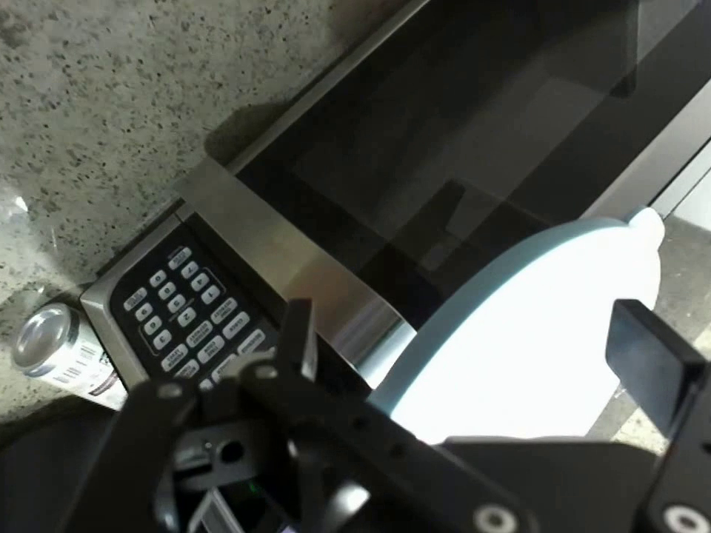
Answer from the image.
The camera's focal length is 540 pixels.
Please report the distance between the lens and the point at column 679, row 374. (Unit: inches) 4.9 in
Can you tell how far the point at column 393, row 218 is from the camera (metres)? 0.311 m
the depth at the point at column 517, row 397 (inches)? 9.3 in
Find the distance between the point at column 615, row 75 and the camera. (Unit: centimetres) 30.7 cm
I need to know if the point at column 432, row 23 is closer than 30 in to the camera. yes
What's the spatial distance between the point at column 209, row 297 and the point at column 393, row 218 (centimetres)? 11.9 cm
